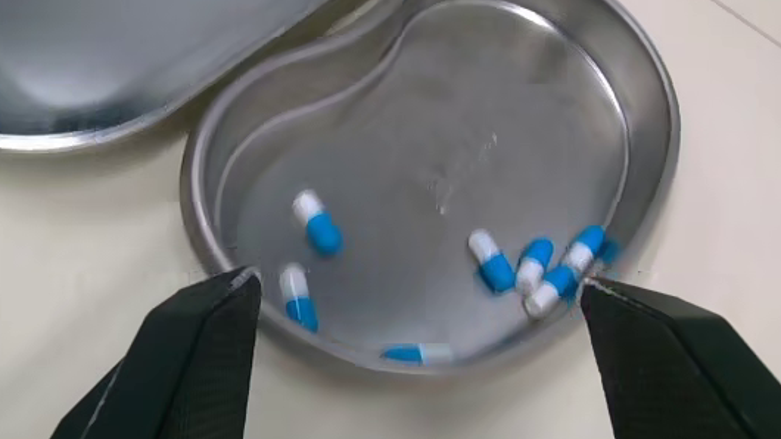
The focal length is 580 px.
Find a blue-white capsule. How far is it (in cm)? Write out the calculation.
Location: (324, 234)
Edge pixels: (299, 195), (335, 252)
Apparent size = √((335 − 299)² + (252 − 195)²) = 67 px
Physical size ≈ 2.1 cm
Distance = focal length × physical size / apparent size = 580 × 2.1 / 67 = 18.2 cm
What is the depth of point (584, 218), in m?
0.195
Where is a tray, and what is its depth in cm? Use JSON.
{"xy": [498, 97], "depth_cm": 21.0}
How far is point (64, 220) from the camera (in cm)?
15.4
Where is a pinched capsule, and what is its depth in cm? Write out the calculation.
Location: (498, 274)
Edge pixels: (475, 230), (506, 290)
Apparent size = √((506 − 475)² + (290 − 230)²) = 68 px
Physical size ≈ 2.2 cm
Distance = focal length × physical size / apparent size = 580 × 2.2 / 68 = 18.8 cm
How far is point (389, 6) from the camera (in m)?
0.191
